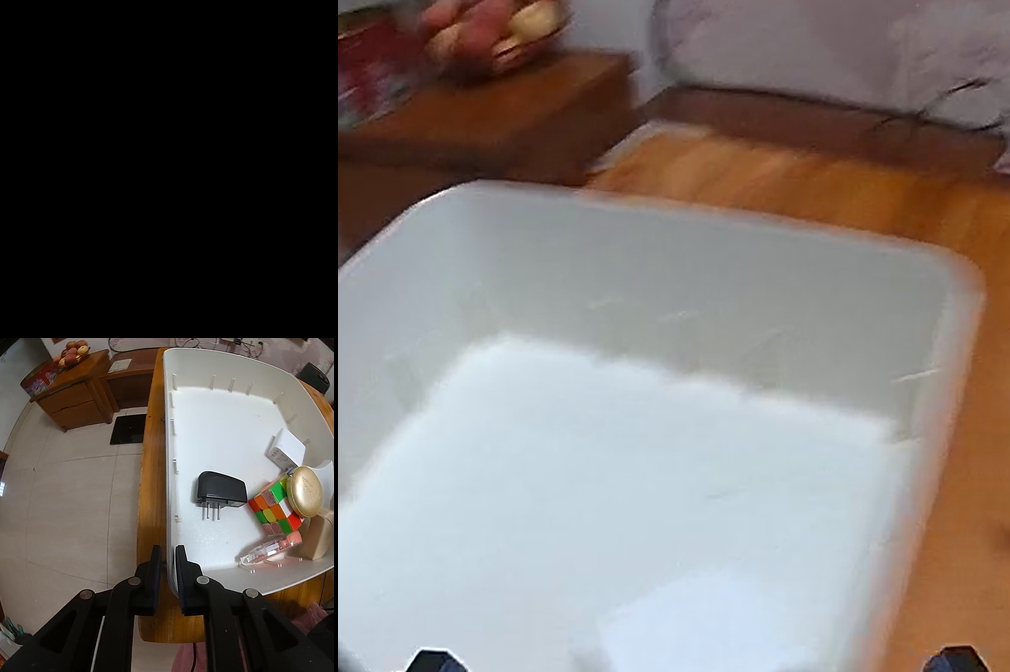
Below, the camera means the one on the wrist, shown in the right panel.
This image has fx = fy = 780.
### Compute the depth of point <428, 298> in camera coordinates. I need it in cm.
Point <428, 298> sits about 36.6 cm away.

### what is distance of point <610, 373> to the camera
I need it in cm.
Around 37.4 cm.

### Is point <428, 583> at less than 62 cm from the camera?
Yes.

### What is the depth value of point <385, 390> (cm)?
Maybe 34.8 cm.

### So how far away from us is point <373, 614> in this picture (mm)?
That's 277 mm.

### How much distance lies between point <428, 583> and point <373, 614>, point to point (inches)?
It comes to 1.0 in.

